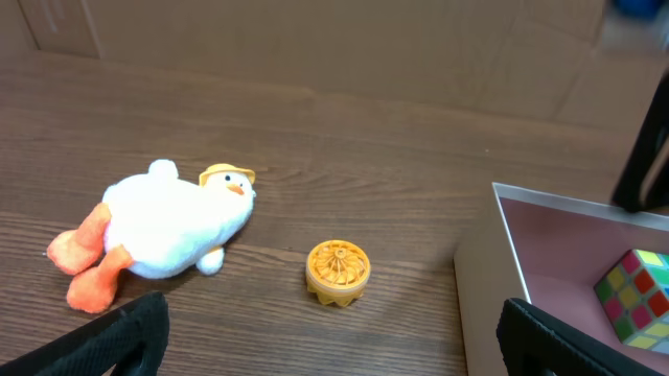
**If the image were flipped so that up becomes down, which side of the white plush duck @ (161,224) would the small yellow round toy @ (338,261) be on, left or right?**
right

**If the photo were mistakenly rotated 180 degrees and then flipped top-to-bottom, which side of centre would the white plush duck @ (161,224) be on, right or left?**
right

